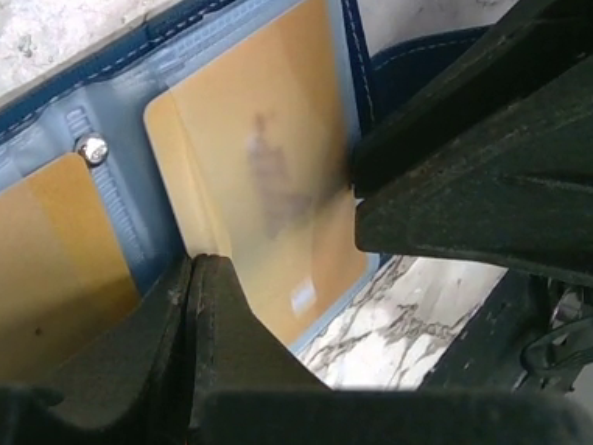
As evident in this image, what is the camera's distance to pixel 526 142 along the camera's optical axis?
0.141 meters

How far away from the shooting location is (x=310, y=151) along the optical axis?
0.166m

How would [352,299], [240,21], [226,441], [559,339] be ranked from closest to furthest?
[226,441] → [240,21] → [352,299] → [559,339]

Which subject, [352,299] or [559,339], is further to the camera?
[559,339]

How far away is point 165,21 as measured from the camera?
13.1 centimetres

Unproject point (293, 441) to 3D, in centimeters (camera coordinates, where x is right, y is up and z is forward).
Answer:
(0.0, -1.0, 3.3)

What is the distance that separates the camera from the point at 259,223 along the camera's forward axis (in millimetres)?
159

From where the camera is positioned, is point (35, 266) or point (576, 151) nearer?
point (35, 266)

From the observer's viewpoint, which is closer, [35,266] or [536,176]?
[35,266]

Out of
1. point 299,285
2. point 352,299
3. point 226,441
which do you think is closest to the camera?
point 226,441

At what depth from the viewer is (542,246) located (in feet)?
0.524

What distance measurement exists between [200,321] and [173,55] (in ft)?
0.187

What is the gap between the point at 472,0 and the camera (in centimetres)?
21.2

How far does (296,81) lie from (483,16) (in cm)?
9.3

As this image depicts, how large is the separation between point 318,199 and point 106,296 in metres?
0.064

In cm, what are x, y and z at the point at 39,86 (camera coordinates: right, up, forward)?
(-4.6, 2.4, 11.6)

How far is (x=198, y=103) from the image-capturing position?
13.7 cm

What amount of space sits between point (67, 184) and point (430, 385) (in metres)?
0.189

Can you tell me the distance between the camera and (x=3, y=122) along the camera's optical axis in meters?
0.112

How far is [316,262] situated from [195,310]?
7.5 cm

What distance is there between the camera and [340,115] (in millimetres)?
172

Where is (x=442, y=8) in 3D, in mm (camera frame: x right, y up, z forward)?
(43, 64, 202)

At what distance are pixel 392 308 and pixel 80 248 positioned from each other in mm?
133
